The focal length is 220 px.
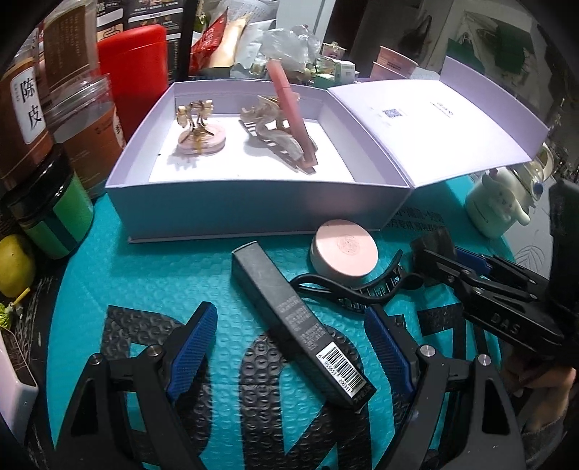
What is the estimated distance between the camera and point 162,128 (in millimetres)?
202

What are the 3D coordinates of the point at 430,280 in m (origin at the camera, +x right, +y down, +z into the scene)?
(0.119, 0.030, 0.156)

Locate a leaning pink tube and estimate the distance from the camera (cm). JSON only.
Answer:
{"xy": [293, 119], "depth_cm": 20.1}

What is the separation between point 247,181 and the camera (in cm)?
12.2

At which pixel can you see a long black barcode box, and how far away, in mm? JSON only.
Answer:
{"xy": [300, 325], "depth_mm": 113}

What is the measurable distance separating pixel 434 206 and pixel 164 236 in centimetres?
31.6

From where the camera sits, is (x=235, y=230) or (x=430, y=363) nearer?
(x=430, y=363)

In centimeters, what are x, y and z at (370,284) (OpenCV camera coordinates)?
(5.7, 2.8, 14.5)

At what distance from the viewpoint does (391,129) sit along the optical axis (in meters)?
0.190

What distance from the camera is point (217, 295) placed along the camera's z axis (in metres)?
0.138

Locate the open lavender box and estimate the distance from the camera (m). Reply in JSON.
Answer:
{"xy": [253, 203], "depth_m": 0.138}

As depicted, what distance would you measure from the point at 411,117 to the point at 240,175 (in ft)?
0.668

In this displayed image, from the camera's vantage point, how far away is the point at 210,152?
0.211 m

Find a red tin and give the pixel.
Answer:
[134,72]

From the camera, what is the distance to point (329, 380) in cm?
9.9

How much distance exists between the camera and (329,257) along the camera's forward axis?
0.146 m

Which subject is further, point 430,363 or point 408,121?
point 408,121

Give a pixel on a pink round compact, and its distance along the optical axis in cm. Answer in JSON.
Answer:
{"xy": [344, 250], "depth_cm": 15.2}

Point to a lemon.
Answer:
(15,264)

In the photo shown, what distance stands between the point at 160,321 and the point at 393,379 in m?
0.133

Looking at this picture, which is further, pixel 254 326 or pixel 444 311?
pixel 444 311

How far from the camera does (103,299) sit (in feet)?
0.372

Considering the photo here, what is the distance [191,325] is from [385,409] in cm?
13.6
